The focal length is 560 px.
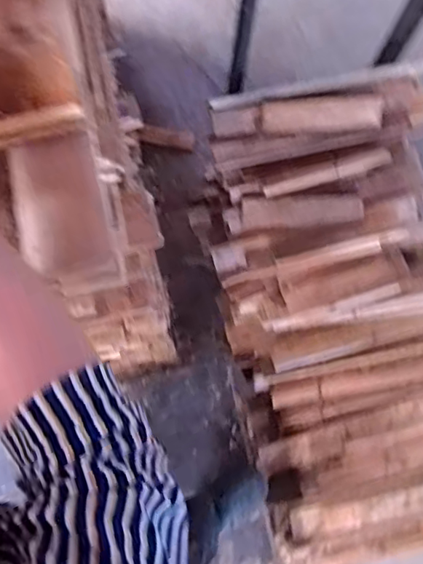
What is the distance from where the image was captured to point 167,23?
2.59 meters

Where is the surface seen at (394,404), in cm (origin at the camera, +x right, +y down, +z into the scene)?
(46.8, 30.9, 146.8)

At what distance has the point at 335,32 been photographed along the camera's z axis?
229.2cm

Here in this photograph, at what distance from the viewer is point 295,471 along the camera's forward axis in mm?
1410

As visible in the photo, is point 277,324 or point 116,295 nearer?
point 116,295

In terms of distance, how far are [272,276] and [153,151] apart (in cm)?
107.0

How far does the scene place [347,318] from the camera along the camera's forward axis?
1.42 metres

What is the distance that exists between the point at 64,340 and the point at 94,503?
95 millimetres

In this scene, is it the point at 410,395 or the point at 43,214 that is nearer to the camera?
the point at 43,214

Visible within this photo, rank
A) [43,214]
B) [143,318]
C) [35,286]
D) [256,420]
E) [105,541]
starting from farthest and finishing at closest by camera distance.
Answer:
[256,420] → [143,318] → [43,214] → [35,286] → [105,541]

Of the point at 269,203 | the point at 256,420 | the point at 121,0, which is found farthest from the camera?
the point at 121,0

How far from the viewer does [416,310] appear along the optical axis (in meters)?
1.44

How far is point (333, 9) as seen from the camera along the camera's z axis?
2.21 m

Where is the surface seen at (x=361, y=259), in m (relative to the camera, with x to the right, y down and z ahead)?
(0.359, -0.058, 1.345)

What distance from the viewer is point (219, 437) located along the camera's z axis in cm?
128.6

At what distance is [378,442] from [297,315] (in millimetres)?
417

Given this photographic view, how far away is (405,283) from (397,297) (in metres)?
0.04

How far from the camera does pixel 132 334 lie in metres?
1.10

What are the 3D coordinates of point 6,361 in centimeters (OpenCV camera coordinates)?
(-10.6, 4.0, 29.0)

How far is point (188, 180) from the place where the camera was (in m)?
2.06

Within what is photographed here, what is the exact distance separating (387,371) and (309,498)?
371mm

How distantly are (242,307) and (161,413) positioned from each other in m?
0.34
